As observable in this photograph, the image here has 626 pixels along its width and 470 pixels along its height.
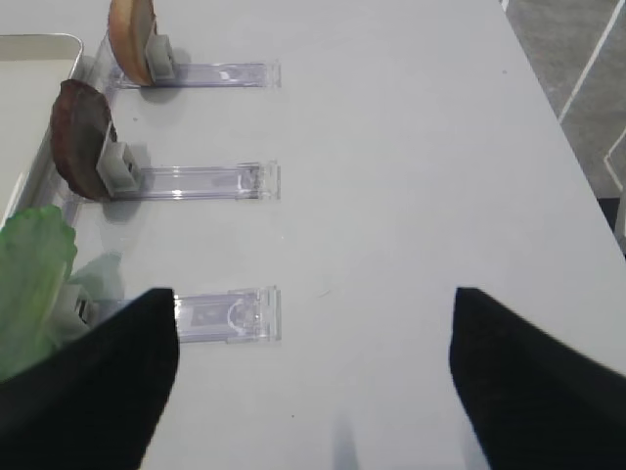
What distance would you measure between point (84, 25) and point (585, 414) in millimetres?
634

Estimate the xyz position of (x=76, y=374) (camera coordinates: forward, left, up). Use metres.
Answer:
(0.078, 0.039, -0.025)

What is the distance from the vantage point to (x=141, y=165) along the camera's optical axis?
427 mm

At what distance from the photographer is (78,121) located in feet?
1.132

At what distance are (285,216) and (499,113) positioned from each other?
0.802ft

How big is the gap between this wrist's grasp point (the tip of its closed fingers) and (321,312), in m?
0.226

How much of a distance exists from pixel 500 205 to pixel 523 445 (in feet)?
1.136

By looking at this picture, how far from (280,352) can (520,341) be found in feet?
0.831

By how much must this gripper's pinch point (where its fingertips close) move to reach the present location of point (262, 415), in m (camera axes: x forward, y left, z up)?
(0.180, 0.033, -0.098)

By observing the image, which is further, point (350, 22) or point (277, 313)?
point (350, 22)

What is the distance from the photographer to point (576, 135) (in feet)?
5.346

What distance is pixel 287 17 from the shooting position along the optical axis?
573 millimetres

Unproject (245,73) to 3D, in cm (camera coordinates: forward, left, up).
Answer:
(50.6, 7.4, 15.4)

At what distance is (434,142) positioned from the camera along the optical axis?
450 millimetres

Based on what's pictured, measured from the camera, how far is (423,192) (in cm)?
41.3

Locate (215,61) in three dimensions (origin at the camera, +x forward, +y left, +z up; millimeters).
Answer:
(520, 108, 172)

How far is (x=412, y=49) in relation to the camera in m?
0.536

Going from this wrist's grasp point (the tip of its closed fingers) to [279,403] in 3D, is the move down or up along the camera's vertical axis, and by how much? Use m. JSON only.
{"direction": "down", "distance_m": 0.093}

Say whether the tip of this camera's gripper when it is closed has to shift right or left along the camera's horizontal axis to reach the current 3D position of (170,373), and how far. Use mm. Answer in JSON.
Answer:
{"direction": "left", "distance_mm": 35}

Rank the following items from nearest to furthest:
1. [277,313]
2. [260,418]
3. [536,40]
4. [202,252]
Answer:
[260,418], [277,313], [202,252], [536,40]

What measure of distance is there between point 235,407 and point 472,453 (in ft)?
0.487

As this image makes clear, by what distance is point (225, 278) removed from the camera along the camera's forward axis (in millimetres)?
360

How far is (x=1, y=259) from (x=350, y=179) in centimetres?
26.4

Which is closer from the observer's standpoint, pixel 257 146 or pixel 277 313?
pixel 277 313

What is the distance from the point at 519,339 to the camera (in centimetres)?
9.1

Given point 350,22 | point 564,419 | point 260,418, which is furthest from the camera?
point 350,22
